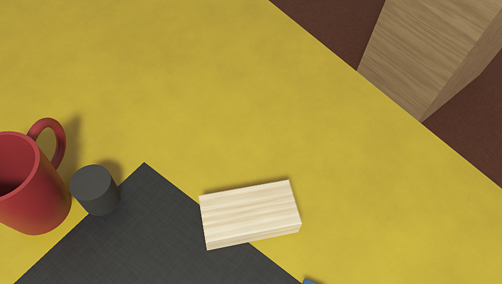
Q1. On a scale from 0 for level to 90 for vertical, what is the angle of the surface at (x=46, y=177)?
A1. 89°

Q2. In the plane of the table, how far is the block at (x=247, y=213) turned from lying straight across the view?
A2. 12°

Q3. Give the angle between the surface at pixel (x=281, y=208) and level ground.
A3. 0°

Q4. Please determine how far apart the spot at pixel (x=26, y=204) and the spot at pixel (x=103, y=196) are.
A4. 7 centimetres

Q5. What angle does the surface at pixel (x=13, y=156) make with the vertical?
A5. 2°

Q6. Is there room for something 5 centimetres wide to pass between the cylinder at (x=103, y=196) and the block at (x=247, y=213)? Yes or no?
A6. Yes

